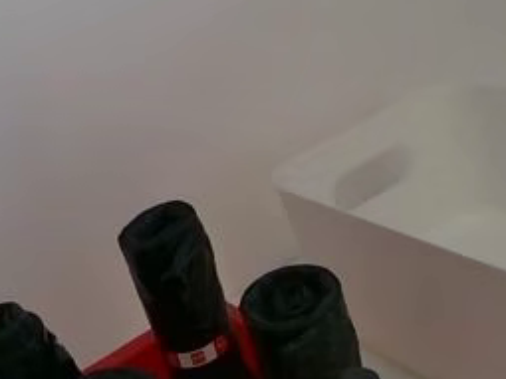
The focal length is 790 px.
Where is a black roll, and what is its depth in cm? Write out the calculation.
Pixel: (165, 245)
Opposite edges: (164, 350), (229, 325)
Size in the image = √((229 - 164)² + (350 - 325)²) = 70 px
Real size ≈ 3.7 cm
Depth = focal length × real size / size in the image = 790 × 3.7 / 70 = 41.8 cm
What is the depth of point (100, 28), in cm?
54.0
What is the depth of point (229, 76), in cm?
59.6
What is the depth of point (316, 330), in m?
0.296
